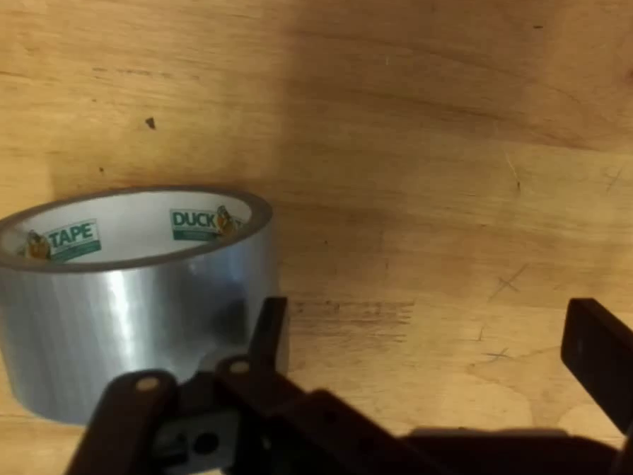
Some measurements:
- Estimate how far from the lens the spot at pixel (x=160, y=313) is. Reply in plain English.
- Looks like 139 mm.
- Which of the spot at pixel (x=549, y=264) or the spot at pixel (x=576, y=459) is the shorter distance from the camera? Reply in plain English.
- I'd say the spot at pixel (x=576, y=459).
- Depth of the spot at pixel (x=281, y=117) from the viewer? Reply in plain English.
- Roughly 208 mm.
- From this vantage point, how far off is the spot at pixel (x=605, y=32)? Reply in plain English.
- I'd estimate 206 mm.
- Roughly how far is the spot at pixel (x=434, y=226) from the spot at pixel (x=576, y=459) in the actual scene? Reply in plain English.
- Somewhere around 147 mm.
